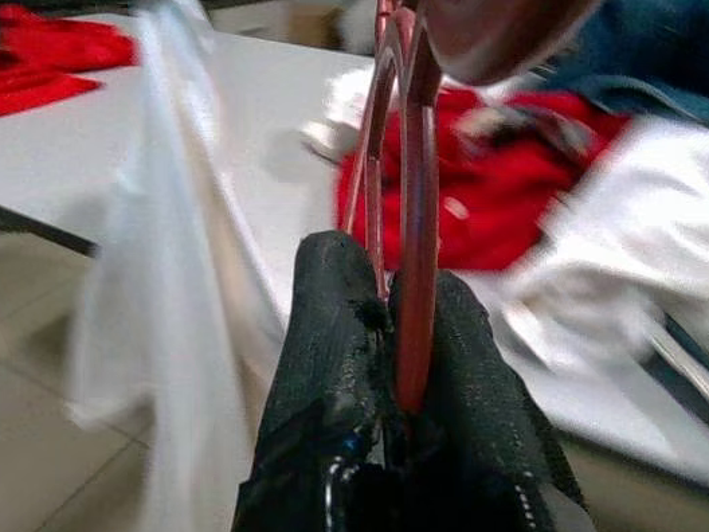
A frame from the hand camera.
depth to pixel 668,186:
35 centimetres
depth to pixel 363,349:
6 centimetres
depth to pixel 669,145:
37 centimetres
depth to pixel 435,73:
7 centimetres
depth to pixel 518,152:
39 centimetres
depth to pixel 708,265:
30 centimetres
